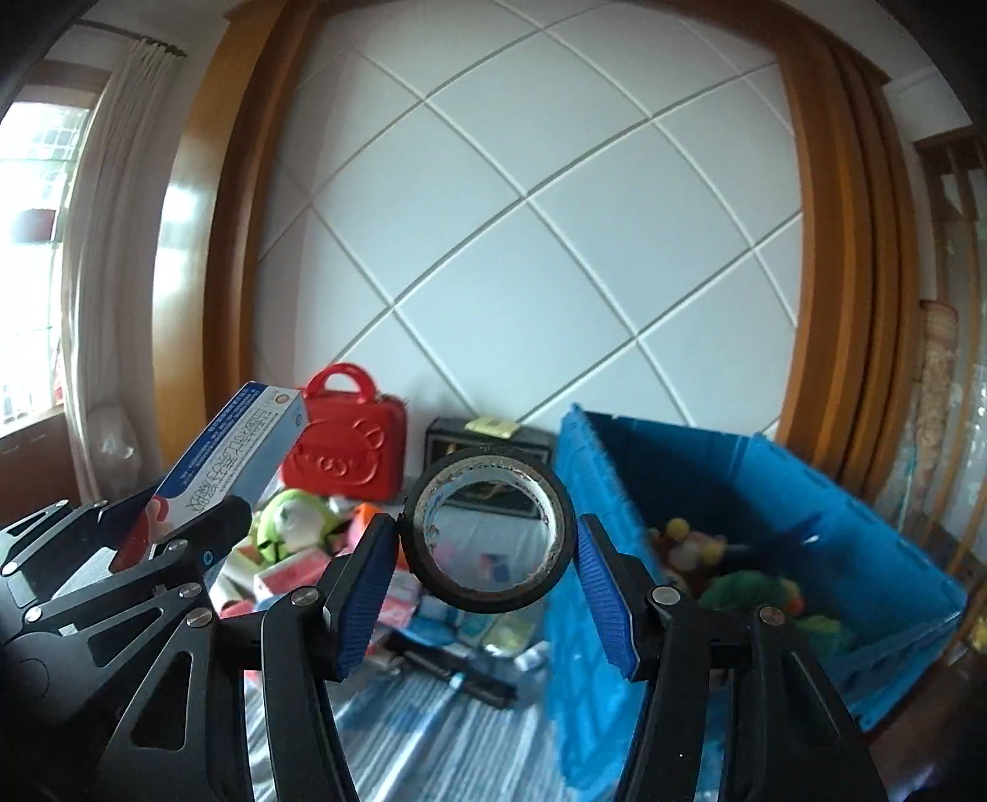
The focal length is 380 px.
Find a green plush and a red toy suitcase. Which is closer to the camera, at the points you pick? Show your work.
Green plush: pixel (296, 522), depth ≈ 48.4 cm
Red toy suitcase: pixel (351, 443), depth ≈ 76.6 cm
Comparison: 48.4 < 76.6
Answer: green plush
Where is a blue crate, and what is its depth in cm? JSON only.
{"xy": [628, 472], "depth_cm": 66.1}
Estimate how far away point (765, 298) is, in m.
0.743
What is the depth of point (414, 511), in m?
0.111
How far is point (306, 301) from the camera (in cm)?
92.6
